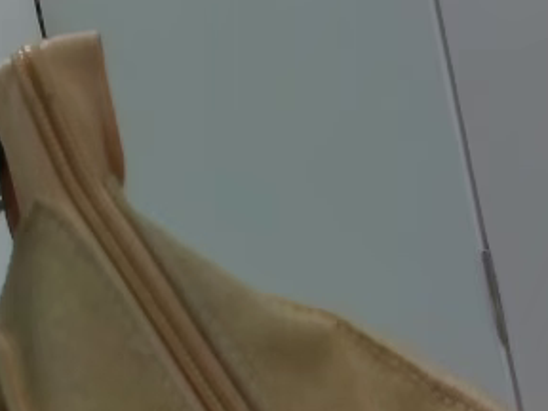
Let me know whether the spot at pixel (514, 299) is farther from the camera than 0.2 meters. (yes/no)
Yes
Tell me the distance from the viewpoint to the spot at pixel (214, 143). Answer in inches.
I'd estimate 28.0 inches.
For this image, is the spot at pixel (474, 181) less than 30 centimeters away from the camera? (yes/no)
No
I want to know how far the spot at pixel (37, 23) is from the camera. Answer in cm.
86.4 centimeters from the camera.
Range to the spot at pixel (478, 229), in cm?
Depth: 55.8 centimeters.
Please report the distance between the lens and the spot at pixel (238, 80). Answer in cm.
That's 68.3 centimeters.
